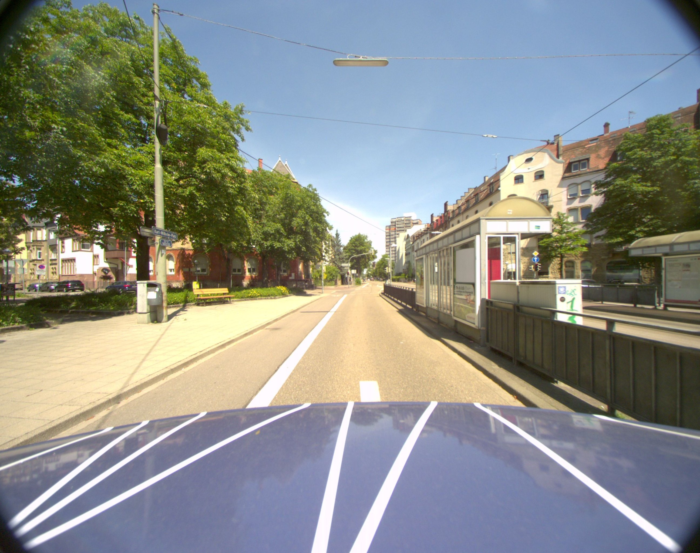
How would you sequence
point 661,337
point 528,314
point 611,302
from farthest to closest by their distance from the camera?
point 611,302, point 661,337, point 528,314

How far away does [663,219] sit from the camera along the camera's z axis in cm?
1949

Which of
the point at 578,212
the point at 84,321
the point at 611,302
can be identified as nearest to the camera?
the point at 84,321

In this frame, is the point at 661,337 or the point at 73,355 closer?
the point at 73,355

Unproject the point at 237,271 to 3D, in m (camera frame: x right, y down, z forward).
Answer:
(-16.00, -1.14, 34.61)

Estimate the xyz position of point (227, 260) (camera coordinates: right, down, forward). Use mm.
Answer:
(-16834, -2488, 33503)

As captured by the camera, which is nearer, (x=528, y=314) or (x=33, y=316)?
(x=528, y=314)

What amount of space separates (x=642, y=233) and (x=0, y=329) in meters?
32.3

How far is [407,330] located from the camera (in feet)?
25.1

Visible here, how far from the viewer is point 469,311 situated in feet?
16.9

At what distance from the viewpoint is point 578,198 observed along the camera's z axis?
108ft

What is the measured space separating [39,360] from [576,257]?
4608 cm

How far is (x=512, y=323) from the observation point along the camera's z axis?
3802mm

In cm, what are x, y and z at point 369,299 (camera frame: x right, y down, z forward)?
(135, 156, 1894)

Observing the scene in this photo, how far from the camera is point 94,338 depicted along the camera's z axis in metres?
6.35

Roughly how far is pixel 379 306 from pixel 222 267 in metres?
26.8

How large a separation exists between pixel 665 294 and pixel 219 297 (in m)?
20.1

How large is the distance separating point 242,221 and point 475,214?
44.0 meters

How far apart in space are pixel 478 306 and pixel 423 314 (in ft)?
14.6

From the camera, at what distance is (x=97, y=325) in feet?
25.9

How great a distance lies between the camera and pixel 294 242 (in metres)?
21.3

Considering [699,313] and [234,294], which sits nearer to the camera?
[699,313]

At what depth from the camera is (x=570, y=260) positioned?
110 ft
